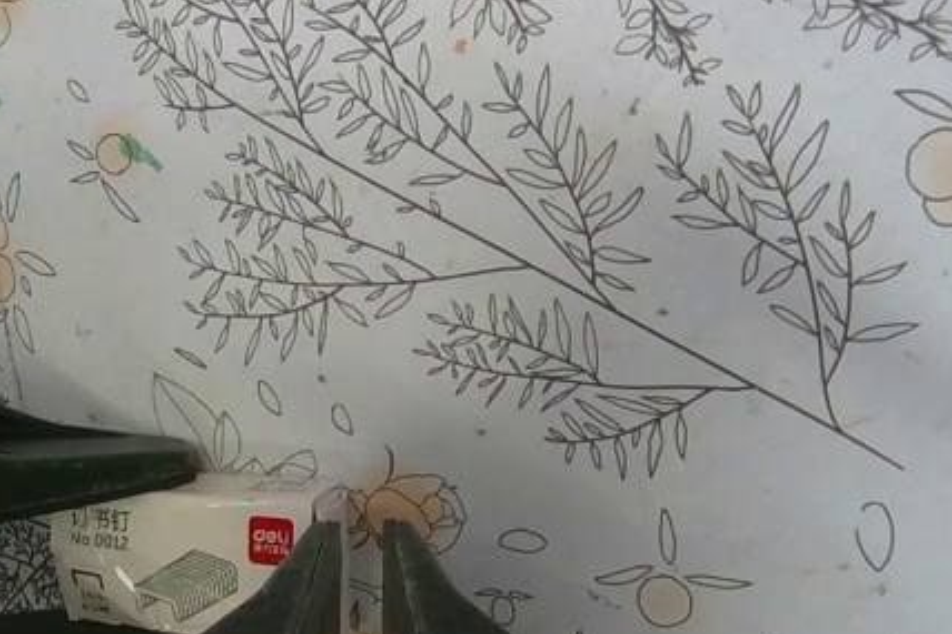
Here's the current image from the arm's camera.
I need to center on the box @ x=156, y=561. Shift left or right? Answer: left
